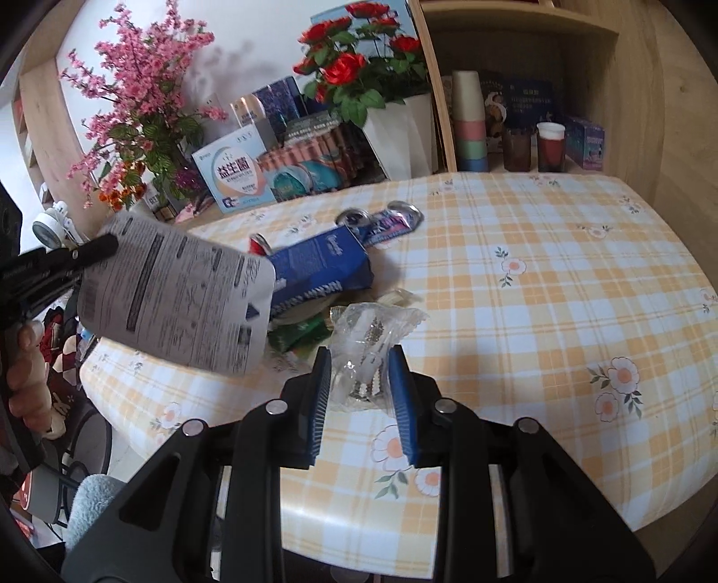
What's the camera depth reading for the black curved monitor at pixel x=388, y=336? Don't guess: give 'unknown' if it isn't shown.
unknown
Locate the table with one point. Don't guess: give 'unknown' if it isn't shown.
x=583, y=292
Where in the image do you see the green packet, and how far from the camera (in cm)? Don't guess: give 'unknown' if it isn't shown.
x=298, y=334, 25.0 cm
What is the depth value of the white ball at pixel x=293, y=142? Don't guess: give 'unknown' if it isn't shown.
unknown
